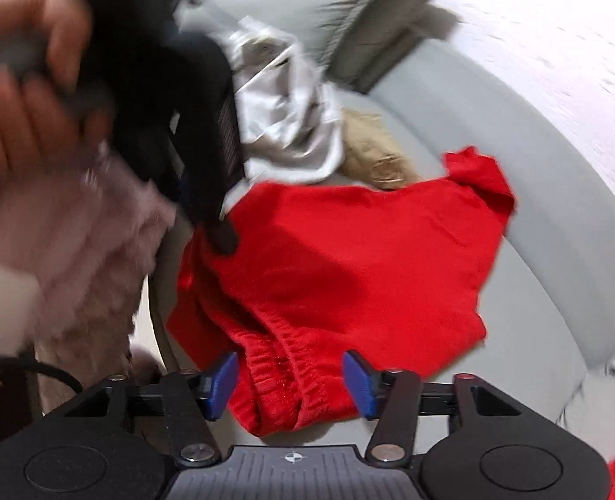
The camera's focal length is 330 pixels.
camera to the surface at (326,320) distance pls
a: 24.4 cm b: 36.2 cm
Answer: a
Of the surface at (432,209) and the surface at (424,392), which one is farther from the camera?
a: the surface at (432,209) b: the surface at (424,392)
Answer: a
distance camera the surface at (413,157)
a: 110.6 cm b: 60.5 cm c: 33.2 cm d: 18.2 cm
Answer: b
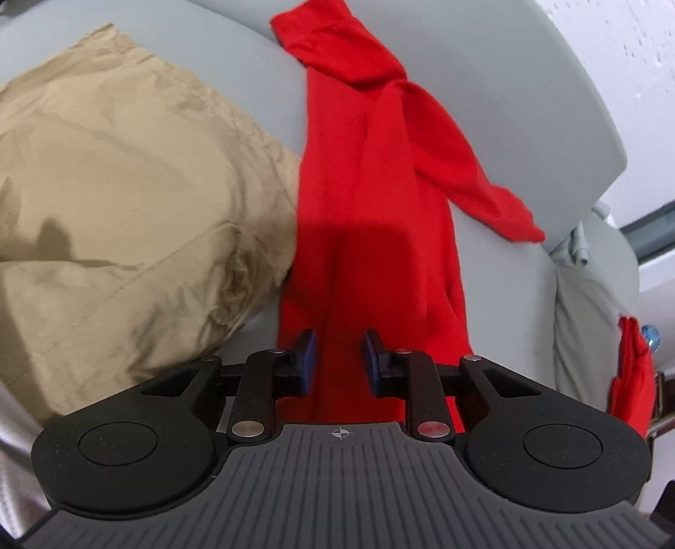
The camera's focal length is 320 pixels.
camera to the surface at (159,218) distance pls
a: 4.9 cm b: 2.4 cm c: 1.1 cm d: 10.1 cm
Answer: d
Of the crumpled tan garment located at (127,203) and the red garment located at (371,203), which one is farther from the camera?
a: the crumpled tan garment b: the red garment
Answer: b
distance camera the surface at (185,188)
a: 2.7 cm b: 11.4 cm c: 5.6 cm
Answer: b
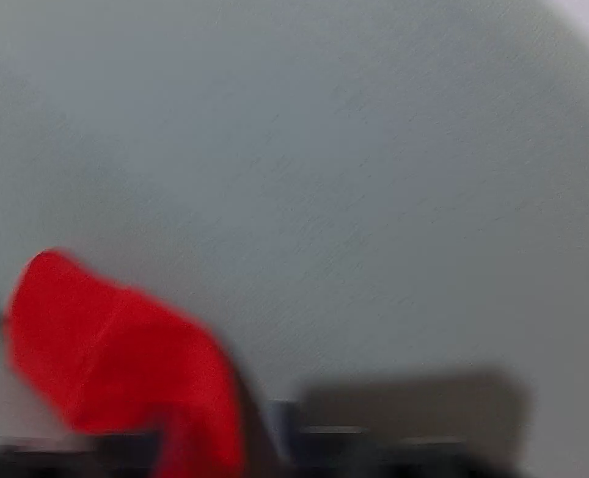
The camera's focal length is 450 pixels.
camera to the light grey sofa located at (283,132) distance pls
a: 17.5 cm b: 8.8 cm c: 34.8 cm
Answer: a
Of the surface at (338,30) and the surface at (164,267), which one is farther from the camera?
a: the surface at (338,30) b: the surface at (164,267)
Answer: b
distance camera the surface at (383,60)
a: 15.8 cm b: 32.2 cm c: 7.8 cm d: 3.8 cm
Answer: a
